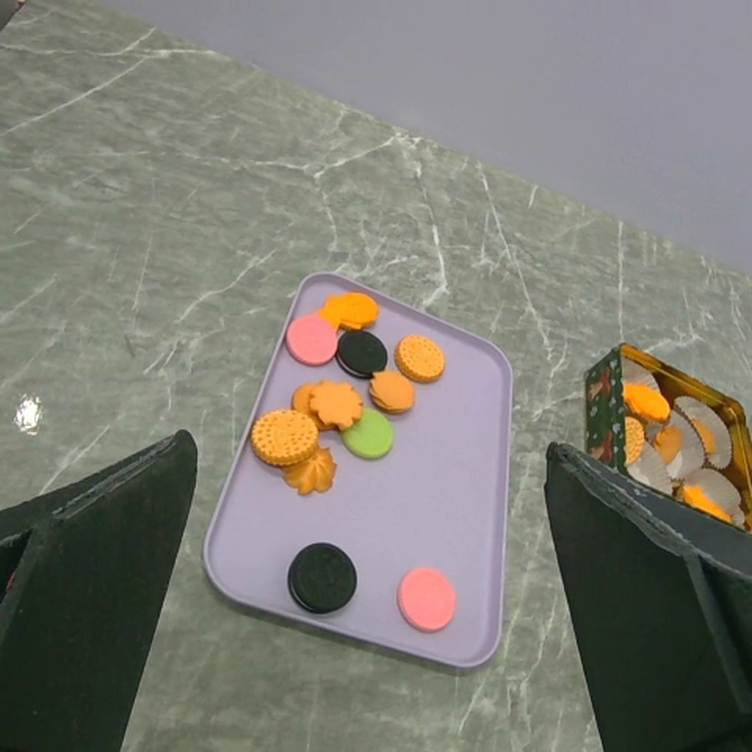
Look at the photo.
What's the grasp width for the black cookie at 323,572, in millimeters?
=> Approx. 44 millimetres.
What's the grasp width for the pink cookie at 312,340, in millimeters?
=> Approx. 44 millimetres.
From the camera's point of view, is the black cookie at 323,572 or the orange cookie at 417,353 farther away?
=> The orange cookie.
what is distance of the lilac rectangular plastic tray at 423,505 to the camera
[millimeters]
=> Approx. 485 millimetres.
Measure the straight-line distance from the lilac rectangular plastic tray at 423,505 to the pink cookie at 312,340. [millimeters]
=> Approx. 164 millimetres.
